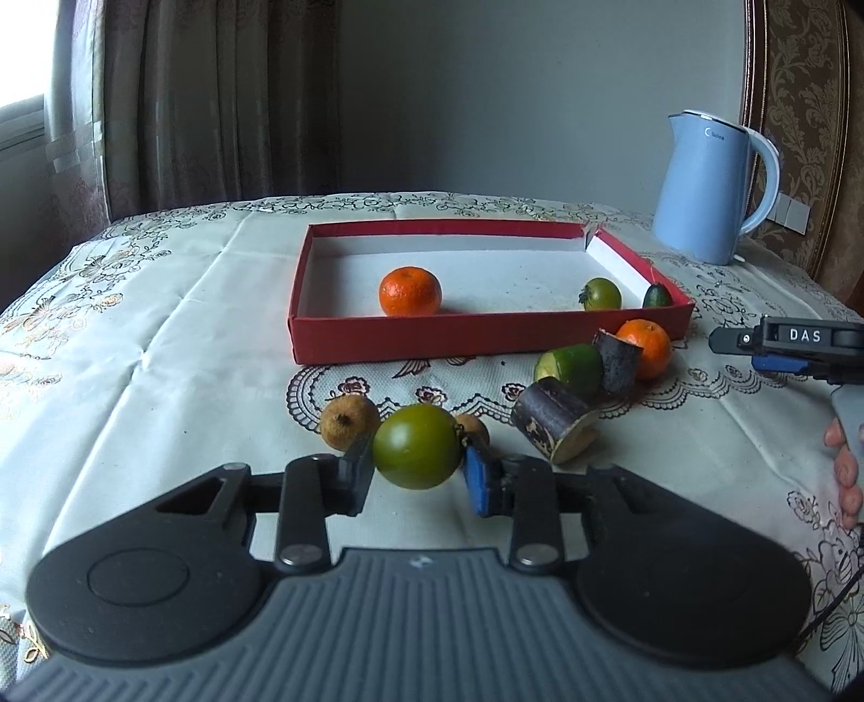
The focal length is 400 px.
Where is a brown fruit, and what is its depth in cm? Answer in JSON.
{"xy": [349, 415], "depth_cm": 18.3}
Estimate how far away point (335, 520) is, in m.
0.16
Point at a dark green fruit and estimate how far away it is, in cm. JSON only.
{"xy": [601, 293], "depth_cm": 29.8}
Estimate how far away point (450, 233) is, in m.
0.40
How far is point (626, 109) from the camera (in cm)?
88.4
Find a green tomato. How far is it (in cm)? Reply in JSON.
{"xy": [415, 444], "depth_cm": 12.7}
